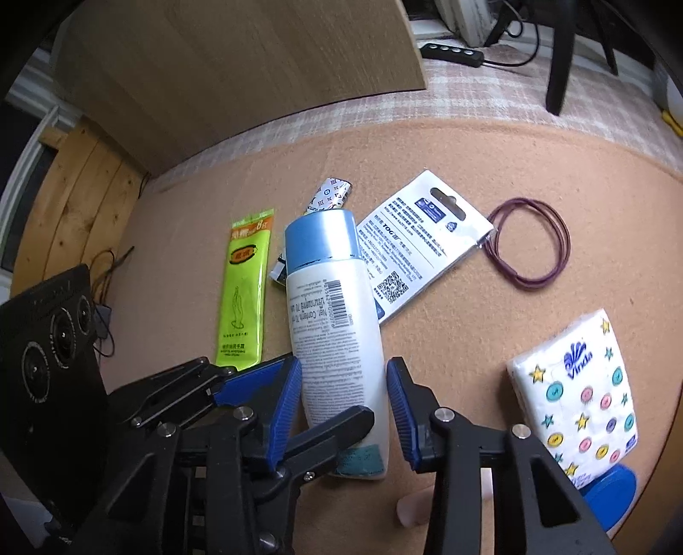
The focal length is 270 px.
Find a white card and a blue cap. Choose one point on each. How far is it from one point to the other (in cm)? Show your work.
White card: pixel (418, 243), depth ≈ 13.6 cm
Blue cap: pixel (322, 240), depth ≈ 12.6 cm
Offset across the image ≈ 5.1 cm
Depth offset = 13.6 - 12.6 = 1.0 cm
Total distance = √(offset across the image² + depth offset²) = √(5.1² + 1.0²) = 5.2 cm
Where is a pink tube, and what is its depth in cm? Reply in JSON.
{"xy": [412, 508], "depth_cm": 9.5}
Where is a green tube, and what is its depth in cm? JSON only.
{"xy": [245, 294], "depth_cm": 17.9}
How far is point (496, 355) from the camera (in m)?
0.113
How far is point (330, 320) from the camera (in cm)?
11.8
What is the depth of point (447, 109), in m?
0.158
